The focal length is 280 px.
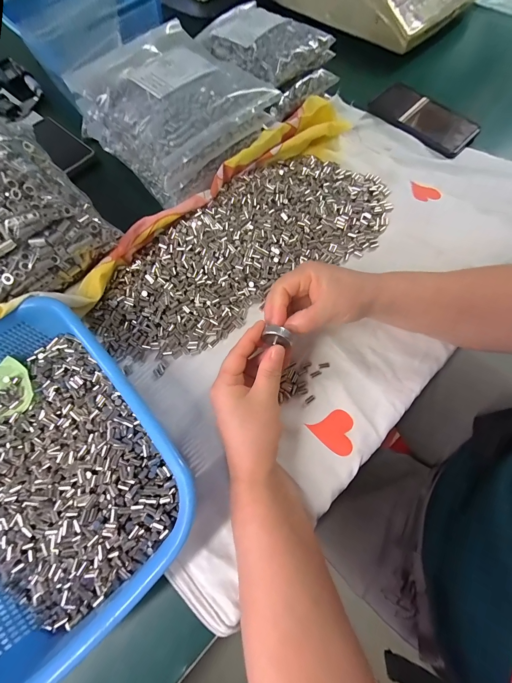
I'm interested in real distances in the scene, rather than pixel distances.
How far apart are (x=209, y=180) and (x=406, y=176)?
28.6cm

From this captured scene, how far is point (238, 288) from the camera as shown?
0.356 m

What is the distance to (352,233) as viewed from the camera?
38.2 cm

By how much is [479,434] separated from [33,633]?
0.512m

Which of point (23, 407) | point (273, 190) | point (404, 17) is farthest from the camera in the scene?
point (404, 17)

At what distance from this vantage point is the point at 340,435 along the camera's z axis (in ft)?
0.954

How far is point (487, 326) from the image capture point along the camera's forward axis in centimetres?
26.9

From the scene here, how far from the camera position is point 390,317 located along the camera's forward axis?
0.290 meters

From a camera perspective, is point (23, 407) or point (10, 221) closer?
point (10, 221)

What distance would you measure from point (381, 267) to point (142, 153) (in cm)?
34.8

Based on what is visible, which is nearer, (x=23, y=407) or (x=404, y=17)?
(x=23, y=407)

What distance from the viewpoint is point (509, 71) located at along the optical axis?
0.586 meters

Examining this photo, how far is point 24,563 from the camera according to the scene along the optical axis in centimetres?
23.6

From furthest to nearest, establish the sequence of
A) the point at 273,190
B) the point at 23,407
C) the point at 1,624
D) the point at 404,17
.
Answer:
the point at 404,17
the point at 273,190
the point at 23,407
the point at 1,624

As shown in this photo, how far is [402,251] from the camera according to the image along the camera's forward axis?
0.373 metres

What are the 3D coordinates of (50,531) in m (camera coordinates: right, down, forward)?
(-0.172, 0.159, 0.238)

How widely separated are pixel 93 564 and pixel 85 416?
0.127 meters

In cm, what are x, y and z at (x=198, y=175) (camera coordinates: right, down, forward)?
(-7.9, -22.8, 39.0)

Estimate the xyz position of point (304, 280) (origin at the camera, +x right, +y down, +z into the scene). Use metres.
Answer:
(0.045, -0.057, 0.263)

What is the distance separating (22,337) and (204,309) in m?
0.200

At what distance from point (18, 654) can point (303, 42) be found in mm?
733

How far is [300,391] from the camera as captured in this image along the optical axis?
1.025ft

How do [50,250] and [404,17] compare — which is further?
[404,17]
